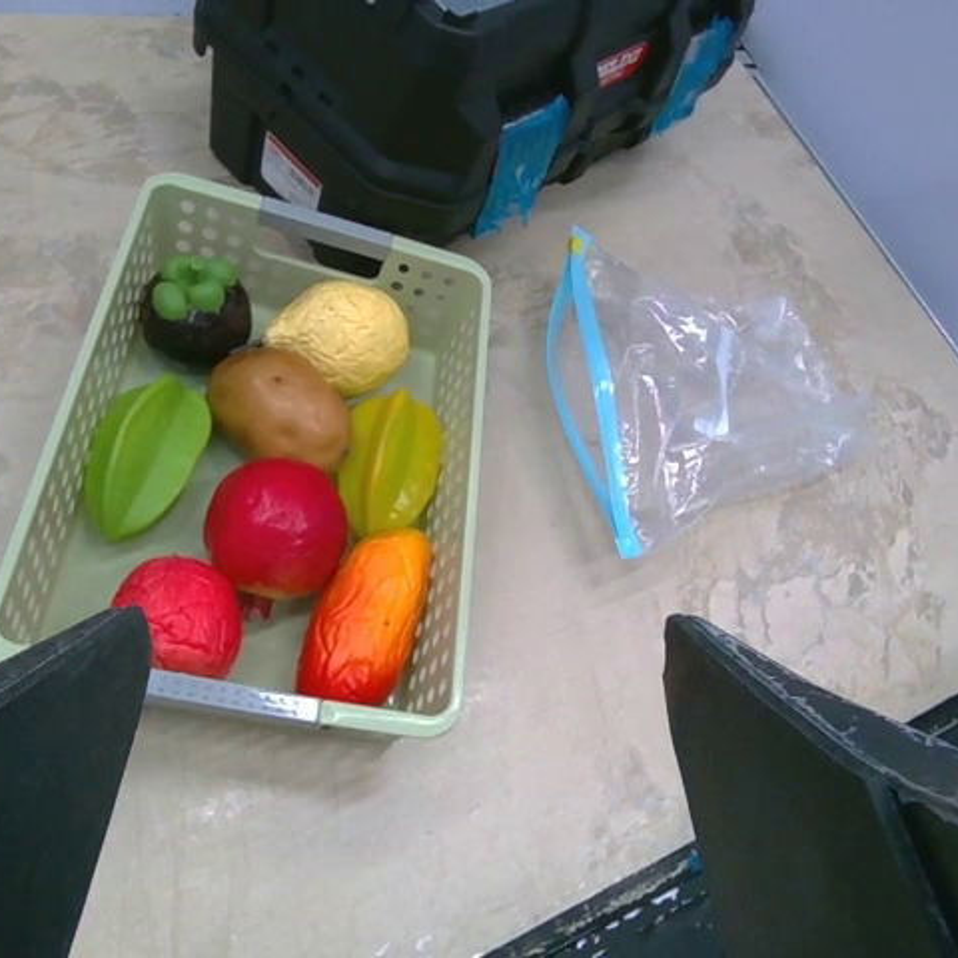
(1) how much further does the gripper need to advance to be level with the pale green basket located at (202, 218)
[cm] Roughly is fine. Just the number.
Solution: 37
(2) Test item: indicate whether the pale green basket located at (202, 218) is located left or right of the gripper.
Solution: left
